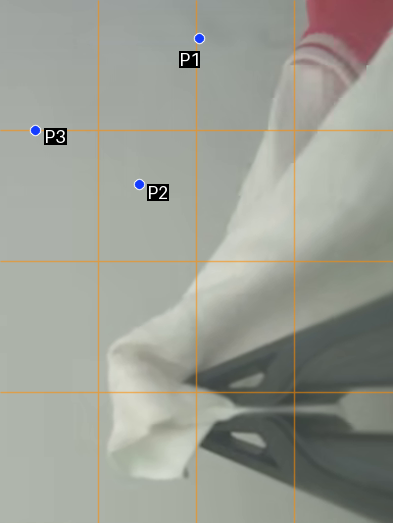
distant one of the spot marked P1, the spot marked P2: The spot marked P1.
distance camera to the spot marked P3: 581 millimeters.
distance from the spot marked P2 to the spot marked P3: 125 millimeters.
